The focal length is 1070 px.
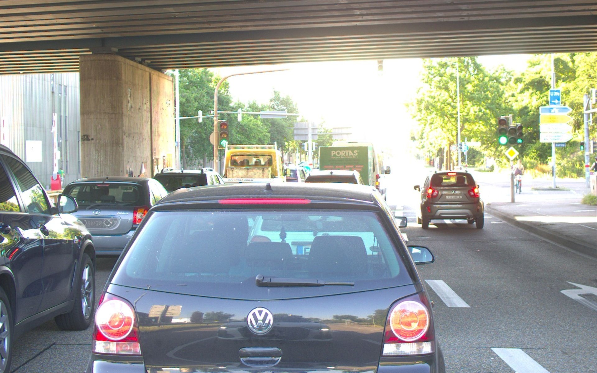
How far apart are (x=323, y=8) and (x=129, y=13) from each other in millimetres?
4366

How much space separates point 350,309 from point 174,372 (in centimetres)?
77

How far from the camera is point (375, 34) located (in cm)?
2910

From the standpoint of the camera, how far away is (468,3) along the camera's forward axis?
23534mm

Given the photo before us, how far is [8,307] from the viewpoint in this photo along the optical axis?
7379mm

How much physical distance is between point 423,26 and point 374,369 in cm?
2526

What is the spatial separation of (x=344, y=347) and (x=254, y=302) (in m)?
0.41

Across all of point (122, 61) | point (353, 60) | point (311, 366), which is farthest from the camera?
point (353, 60)

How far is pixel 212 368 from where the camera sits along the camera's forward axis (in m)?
4.33

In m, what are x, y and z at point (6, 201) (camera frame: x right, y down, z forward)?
(-2.18, 0.14, 7.99)

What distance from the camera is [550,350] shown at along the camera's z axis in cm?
940

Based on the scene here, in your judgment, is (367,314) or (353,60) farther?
(353,60)

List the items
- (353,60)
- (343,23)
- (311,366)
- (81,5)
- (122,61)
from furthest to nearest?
(353,60) → (122,61) → (343,23) → (81,5) → (311,366)

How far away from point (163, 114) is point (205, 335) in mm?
31003

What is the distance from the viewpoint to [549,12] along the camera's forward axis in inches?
996

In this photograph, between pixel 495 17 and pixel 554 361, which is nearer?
pixel 554 361

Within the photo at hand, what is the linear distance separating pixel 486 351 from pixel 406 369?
504 centimetres

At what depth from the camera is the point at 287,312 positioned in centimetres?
442

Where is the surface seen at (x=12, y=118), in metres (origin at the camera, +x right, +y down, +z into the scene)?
(-17.39, -3.91, 65.29)

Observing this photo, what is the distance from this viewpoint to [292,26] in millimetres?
26852

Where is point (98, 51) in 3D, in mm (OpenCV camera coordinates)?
(-5983, -3932, 32176)

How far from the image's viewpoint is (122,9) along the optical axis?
2366 centimetres

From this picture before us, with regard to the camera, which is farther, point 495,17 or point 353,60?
point 353,60
